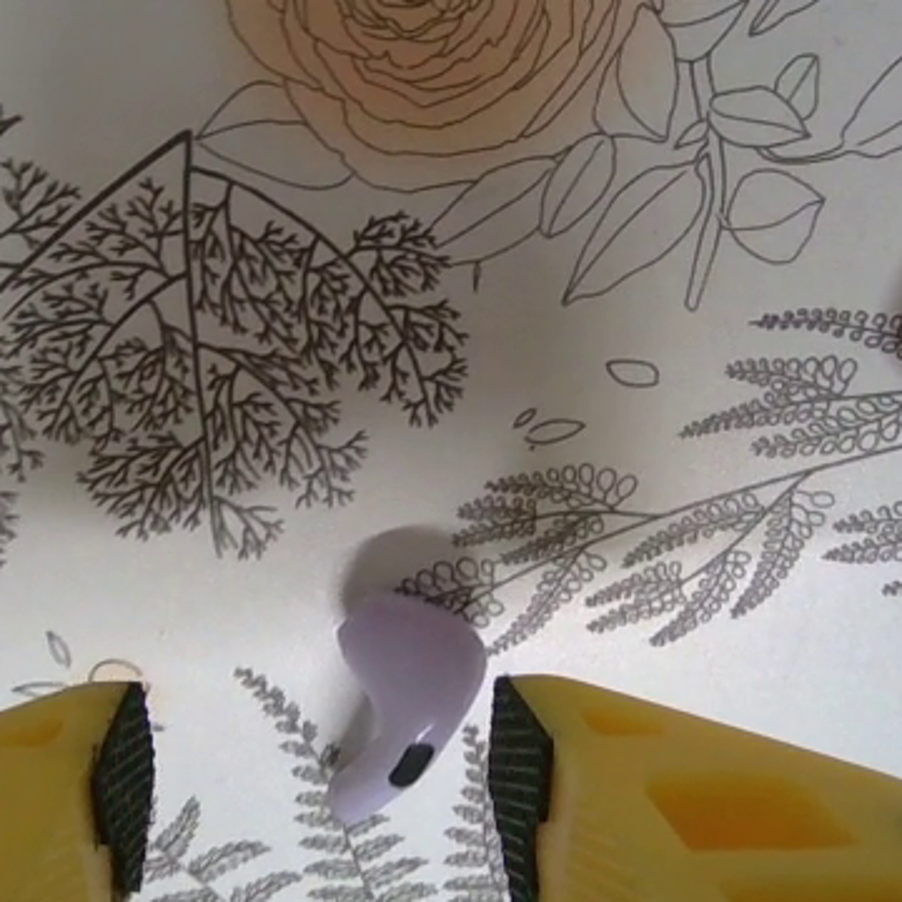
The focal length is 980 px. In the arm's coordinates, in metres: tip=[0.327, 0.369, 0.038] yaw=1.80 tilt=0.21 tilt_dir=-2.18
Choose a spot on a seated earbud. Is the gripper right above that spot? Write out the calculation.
Seated earbud: pixel (417, 657)
Where the gripper would land: (345, 606)
Error right in the picture: about 0.008 m
Error up in the picture: about -0.004 m
Picture right, in the arm's axes = (cos(yaw), sin(yaw)) = (cos(1.80), sin(1.80)) = (-0.227, 0.974)
Picture up, in the arm's axes = (-sin(yaw), cos(yaw)) = (-0.974, -0.227)
Move = error right * picture right + error up * picture up = 0.008 * (-0.227, 0.974) + (-0.004) * (-0.974, -0.227) = (0.002, 0.009) m
New position = tip + move = (0.327, 0.369) + (0.002, 0.009) = (0.329, 0.378) m
Distance to move = sqrt(0.002^2 + 0.009^2) = 0.009 m
Lined up (within 0.02 m)? 0.009 < 0.02, so yes
